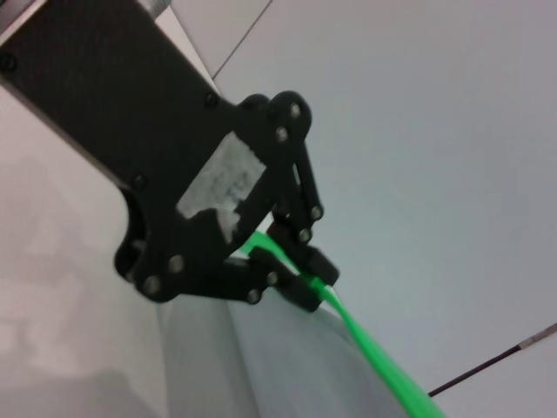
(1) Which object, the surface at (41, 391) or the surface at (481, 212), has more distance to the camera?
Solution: The surface at (481, 212)
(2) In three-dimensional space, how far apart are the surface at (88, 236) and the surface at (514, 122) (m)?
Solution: 0.311 meters
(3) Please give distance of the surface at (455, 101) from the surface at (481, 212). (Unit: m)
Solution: 0.090 meters
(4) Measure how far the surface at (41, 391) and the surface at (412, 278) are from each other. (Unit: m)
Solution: 0.293 meters
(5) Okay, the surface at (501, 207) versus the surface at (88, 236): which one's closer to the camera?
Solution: The surface at (88, 236)
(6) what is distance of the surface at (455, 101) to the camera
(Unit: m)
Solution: 0.421 meters
